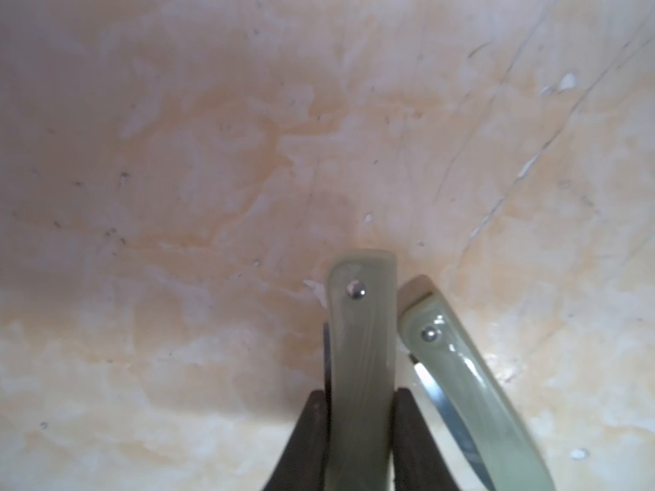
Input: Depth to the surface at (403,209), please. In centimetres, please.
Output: Approx. 11 centimetres
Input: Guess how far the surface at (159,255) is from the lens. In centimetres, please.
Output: Approx. 12 centimetres
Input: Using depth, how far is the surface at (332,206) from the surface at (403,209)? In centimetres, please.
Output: Approx. 3 centimetres
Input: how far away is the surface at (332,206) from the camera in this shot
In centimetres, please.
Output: Approx. 11 centimetres
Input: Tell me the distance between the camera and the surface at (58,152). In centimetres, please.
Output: Approx. 12 centimetres
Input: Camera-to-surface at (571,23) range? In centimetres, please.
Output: Approx. 10 centimetres
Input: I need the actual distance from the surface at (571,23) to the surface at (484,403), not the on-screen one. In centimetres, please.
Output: Approx. 14 centimetres
